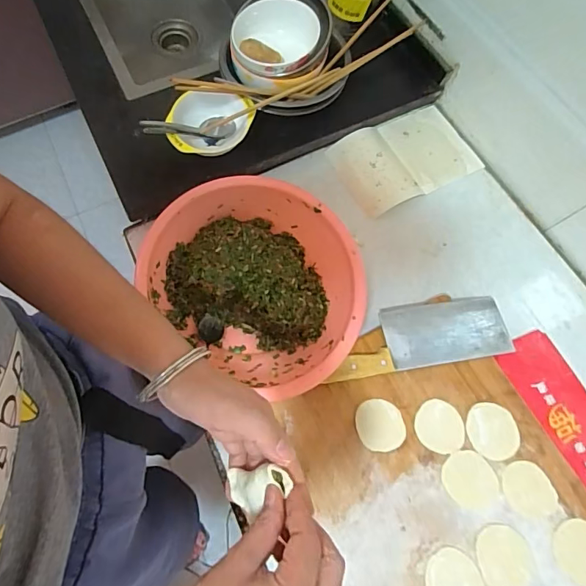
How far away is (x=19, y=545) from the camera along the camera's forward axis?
31.5cm

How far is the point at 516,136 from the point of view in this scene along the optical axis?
0.740 meters

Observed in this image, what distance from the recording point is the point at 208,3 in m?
1.012

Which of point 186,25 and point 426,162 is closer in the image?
point 426,162

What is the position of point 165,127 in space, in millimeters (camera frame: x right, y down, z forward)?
(-185, -241, 597)

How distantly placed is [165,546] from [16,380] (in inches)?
13.89

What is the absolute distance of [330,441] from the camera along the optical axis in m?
0.628

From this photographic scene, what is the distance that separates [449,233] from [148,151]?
495 millimetres

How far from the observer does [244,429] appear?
31.4 cm

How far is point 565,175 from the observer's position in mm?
705

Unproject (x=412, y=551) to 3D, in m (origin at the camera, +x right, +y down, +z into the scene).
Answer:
(0.128, 0.288, 0.614)

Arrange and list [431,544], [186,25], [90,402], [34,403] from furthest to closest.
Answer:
1. [186,25]
2. [431,544]
3. [90,402]
4. [34,403]

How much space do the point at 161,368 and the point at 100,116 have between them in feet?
1.756

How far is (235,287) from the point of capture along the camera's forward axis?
0.618m

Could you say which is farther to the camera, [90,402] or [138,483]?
[138,483]

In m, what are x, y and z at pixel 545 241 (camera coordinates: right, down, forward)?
(0.394, -0.096, 0.786)

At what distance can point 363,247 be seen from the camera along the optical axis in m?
0.745

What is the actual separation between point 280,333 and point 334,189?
26.3 centimetres

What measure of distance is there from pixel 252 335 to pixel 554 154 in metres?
0.516

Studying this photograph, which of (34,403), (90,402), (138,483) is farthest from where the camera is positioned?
(138,483)

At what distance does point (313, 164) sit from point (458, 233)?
0.836ft

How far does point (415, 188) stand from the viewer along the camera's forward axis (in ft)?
2.466

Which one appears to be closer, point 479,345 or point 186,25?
point 479,345
